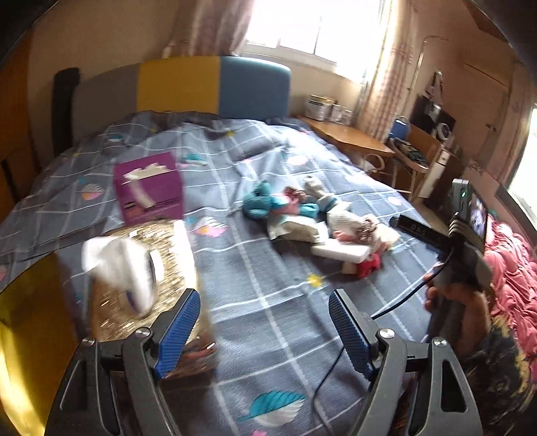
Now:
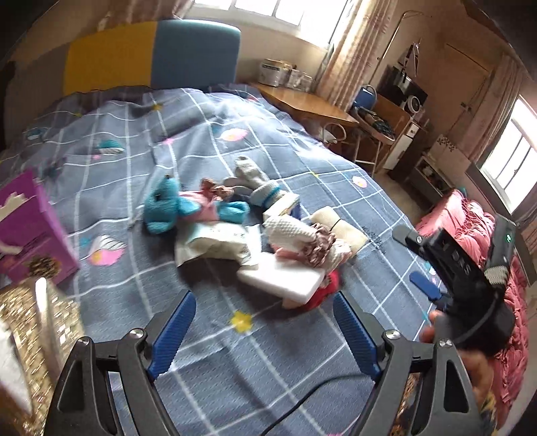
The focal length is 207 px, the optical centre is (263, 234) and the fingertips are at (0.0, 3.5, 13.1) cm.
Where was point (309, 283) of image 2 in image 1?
[361, 250]
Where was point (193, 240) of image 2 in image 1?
[284, 223]
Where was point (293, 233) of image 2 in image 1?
[350, 221]
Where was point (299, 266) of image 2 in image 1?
[353, 244]
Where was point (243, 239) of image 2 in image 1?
[315, 226]
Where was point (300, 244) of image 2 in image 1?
[354, 229]
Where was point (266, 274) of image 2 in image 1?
[331, 247]
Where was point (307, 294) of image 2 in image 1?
[360, 255]
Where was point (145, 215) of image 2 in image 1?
[246, 205]
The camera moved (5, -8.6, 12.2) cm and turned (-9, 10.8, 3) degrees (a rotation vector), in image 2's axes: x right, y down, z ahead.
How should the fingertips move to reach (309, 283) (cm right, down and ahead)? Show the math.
In image 1: (361, 250)
Lens distortion: small
Corrected for the turn = (361, 250) rotated by (9, -10.8, -3) degrees = (317, 214)
Shift in y = 214 − 283 = -69 px
Pixels from centre = 214 − 234 = -20 px
Depth = (focal length × move down − pixels from centre × move ahead) ÷ shift = (207 × (-8.6) − (-20) × 12.2) ÷ (-69) = (-1780.2 − (-244)) ÷ (-69) = -1536.2 ÷ (-69) = 22.3 cm
Right of the camera ≈ 5.1 cm
Down from the camera ≈ 5.5 cm
Offset = (right, down, depth) − fingertips = (5.1, 5.5, 22.3) − (0.0, 3.5, 13.1) = (5.1, 2.0, 9.2) cm
Between the fingers? no
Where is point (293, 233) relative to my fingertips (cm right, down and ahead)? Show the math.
In image 1: (350, 221)
Lens distortion: small
Corrected for the turn = (350, 221) rotated by (9, -10.8, -3) degrees = (307, 186)
Shift in y = 186 − 233 = -47 px
Pixels from centre = 186 − 234 = -48 px
Depth = (focal length × move down − pixels from centre × move ahead) ÷ shift = (207 × (-8.6) − (-48) × 12.2) ÷ (-47) = (-1780.2 − (-585.6)) ÷ (-47) = -1194.6 ÷ (-47) = 25.4 cm
Right of the camera = (x − centre x) × depth ÷ focal length = (293 − 263) × 25.4 ÷ 207 = 3.7 cm
Down from the camera = (y − centre y) × depth ÷ focal length = (233 − 234) × 25.4 ÷ 207 = -0.1 cm
Offset = (right, down, depth) − fingertips = (3.7, -0.1, 25.4) − (0.0, 3.5, 13.1) = (3.7, -3.6, 12.3) cm
Between the fingers? no
